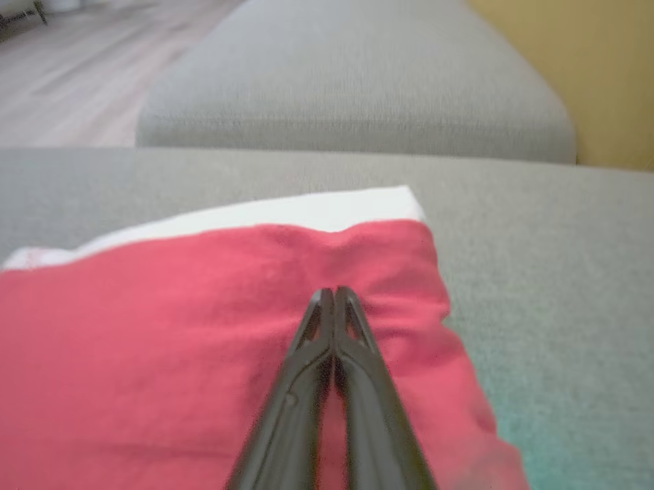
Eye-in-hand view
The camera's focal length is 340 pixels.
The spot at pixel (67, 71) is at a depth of 1554 mm.
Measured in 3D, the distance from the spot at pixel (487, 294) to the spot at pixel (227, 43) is 525 mm.
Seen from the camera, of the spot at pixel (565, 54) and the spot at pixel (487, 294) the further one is the spot at pixel (565, 54).
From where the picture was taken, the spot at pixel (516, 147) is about 384 mm away.
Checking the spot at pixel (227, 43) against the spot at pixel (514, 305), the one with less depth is the spot at pixel (514, 305).
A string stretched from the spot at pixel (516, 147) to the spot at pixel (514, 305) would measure 303 mm.
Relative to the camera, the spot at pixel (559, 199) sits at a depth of 215 mm.
